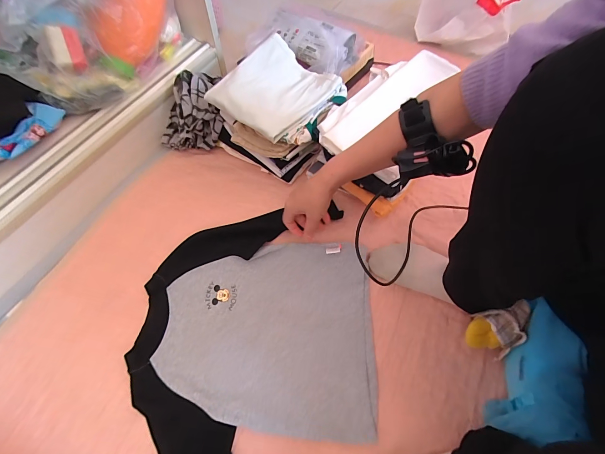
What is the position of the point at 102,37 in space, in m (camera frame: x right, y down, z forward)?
(-0.353, -0.335, 0.516)

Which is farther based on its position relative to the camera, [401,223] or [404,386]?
[401,223]

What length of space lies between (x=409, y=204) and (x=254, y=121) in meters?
0.353

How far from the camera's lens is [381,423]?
423 millimetres

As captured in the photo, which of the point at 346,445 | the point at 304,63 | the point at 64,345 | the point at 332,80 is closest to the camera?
the point at 346,445

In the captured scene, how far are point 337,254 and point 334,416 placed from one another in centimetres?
25.3

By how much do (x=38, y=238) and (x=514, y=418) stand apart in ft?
2.541

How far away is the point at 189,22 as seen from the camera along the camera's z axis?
2.149 ft

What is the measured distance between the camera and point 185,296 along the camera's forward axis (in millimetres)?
509

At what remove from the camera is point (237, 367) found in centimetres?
45.9

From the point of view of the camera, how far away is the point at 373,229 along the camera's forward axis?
1.921 feet

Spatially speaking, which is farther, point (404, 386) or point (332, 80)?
point (332, 80)

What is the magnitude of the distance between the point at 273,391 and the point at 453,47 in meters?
1.017

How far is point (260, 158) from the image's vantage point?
601 mm

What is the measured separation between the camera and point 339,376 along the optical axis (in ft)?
1.480

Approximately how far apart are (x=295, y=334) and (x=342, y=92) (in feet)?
1.561

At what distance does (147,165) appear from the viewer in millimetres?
620

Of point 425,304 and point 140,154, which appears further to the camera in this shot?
point 140,154

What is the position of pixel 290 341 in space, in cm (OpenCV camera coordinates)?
(-1.9, 18.8, 48.0)

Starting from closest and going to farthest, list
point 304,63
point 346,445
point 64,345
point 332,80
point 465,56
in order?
point 346,445
point 64,345
point 332,80
point 304,63
point 465,56

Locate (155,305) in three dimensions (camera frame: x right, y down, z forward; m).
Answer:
(-0.249, 0.132, 0.497)

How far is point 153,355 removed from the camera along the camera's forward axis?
0.462 meters

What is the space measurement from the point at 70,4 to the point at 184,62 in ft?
0.686
